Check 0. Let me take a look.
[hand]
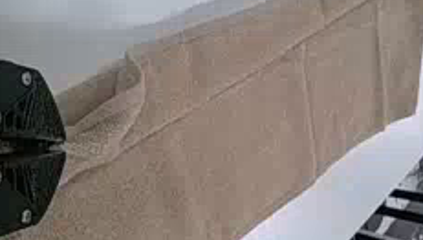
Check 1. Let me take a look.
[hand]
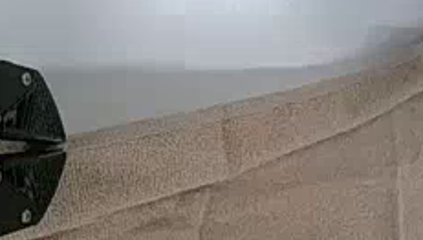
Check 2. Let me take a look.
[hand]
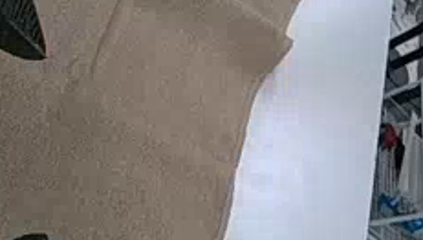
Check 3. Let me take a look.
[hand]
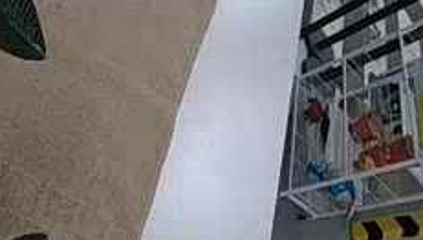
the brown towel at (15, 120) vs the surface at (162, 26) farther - The surface at (162, 26)
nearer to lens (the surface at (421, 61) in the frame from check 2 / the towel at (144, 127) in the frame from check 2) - The towel at (144, 127) in the frame from check 2
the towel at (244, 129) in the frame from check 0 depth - 399 millimeters
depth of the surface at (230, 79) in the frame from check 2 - 403 millimeters
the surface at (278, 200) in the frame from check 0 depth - 449 millimeters
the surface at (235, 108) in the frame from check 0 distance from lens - 388 millimeters
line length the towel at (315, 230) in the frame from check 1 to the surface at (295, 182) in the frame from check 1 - 46 millimeters
